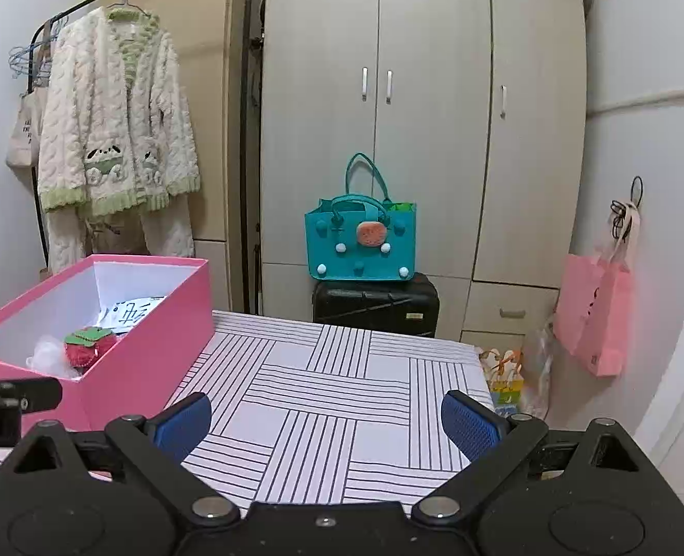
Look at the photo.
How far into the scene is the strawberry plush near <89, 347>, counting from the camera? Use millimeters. 340 millimeters.
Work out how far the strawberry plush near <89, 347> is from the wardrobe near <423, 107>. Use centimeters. 106.2 centimeters.
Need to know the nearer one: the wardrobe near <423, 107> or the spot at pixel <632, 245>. The spot at pixel <632, 245>.
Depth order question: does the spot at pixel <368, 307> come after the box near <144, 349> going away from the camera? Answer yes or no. Yes.
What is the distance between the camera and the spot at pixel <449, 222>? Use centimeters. 117.4 centimeters.
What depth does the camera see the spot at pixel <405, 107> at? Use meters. 1.065 meters.
